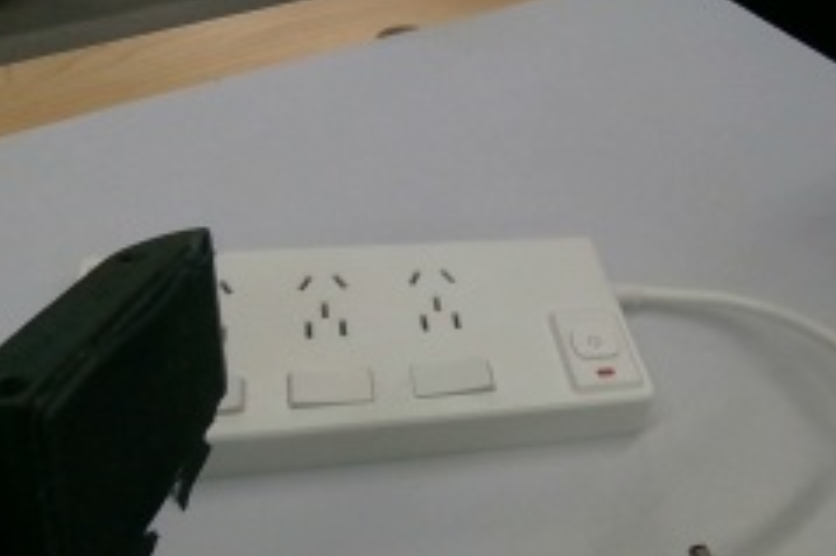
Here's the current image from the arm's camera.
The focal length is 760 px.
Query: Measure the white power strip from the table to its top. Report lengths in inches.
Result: 1.0 in
